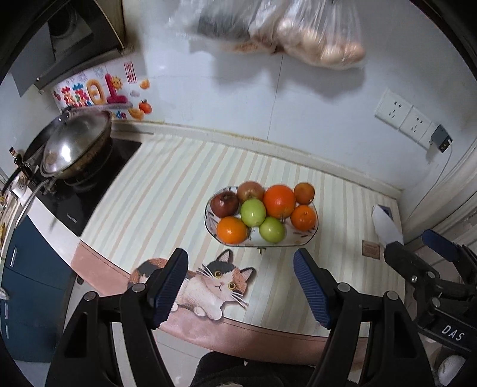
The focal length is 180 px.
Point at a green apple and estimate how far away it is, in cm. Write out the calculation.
Position in the image: (252, 211)
Endpoints: (251, 198), (255, 226)
Apparent span = √((255 - 251)² + (226 - 198)²) = 28 px
Real span ≈ 5.8 cm
Distance = focal length · real span / apparent span = 180 · 5.8 / 28 = 37.3 cm
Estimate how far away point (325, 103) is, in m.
0.370
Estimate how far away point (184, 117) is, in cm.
53.3
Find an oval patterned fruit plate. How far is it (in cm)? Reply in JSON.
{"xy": [295, 237], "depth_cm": 41.3}
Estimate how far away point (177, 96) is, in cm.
46.7
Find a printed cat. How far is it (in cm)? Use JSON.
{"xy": [219, 282], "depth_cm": 36.1}
